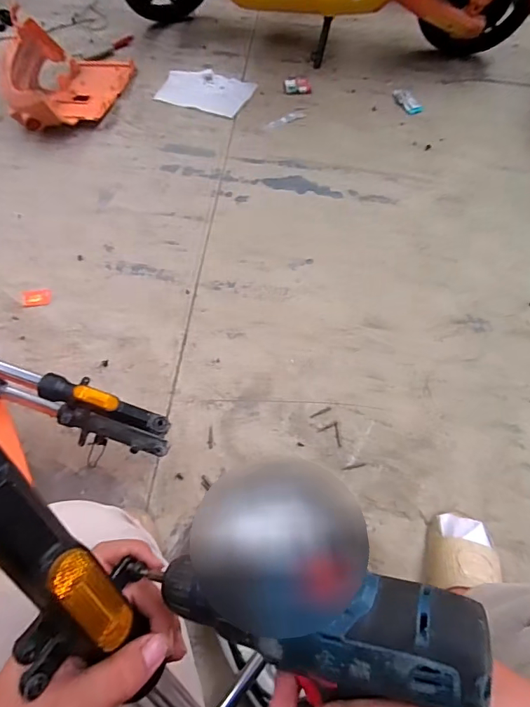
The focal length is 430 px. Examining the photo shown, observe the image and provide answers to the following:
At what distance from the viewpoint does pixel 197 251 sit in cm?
113.1

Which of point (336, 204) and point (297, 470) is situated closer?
point (297, 470)

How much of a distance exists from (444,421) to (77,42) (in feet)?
6.11

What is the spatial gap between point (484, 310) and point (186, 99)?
115.1 cm

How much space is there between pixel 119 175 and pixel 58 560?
1.26 meters

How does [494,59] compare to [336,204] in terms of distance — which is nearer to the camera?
[336,204]

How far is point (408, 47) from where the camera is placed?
57.78 inches

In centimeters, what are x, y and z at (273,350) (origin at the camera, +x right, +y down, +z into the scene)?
(1.9, -0.7, 98.5)

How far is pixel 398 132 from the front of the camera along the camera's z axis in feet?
4.32

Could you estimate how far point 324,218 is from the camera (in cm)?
118.0

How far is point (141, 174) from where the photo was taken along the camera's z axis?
4.157 feet

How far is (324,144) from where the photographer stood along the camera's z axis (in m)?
1.32

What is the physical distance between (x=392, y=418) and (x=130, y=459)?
0.56 m

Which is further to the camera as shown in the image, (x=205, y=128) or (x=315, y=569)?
(x=205, y=128)

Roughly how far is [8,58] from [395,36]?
123.5cm

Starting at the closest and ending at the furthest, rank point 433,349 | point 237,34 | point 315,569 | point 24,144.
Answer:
point 315,569 → point 433,349 → point 24,144 → point 237,34

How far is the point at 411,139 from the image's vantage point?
129.7 centimetres

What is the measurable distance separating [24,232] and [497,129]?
1.36 metres

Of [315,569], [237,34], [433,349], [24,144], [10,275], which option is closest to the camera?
[315,569]

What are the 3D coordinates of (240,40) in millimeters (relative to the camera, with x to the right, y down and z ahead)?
(-95, -1189, 1628)

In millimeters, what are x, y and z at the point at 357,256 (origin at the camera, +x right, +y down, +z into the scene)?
(238, -249, 1098)

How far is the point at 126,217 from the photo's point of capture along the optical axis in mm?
1191

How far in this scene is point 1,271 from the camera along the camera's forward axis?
110.5cm
